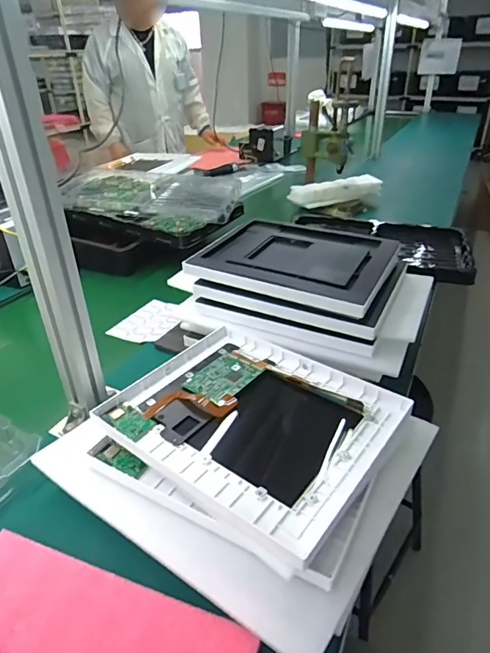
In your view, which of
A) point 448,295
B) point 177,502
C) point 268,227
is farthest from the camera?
point 448,295

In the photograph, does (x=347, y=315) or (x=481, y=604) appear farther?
(x=481, y=604)

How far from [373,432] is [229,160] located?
161.9cm

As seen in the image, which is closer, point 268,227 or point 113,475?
point 113,475

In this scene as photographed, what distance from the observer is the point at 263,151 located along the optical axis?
2.088m

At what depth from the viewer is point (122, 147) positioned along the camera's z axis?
6.913 ft

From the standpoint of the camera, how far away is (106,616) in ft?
1.331

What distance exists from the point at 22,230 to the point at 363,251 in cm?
52.6

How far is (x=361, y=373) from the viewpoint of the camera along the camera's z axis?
0.667 m

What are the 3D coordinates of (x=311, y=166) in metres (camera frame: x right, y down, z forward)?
(0.218, -0.523, 1.471)

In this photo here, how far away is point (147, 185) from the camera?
50.98 inches

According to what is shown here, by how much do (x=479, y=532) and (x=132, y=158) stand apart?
173.9 cm

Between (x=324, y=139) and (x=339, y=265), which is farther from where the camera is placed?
(x=324, y=139)

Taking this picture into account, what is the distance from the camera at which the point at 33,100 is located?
0.450 meters

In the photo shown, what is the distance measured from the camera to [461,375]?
1.945 metres

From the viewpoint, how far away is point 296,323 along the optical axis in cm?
68.3

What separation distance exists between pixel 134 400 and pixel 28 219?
246 mm

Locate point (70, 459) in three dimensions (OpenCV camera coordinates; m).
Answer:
(-0.201, 0.154, 0.519)

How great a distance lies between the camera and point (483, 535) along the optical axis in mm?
1305

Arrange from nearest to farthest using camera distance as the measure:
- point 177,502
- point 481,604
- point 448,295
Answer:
1. point 177,502
2. point 481,604
3. point 448,295

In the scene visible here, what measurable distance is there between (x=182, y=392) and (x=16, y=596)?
26.9cm

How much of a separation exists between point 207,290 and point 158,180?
0.717m

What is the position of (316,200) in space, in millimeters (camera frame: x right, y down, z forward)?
(218, -384, 1370)
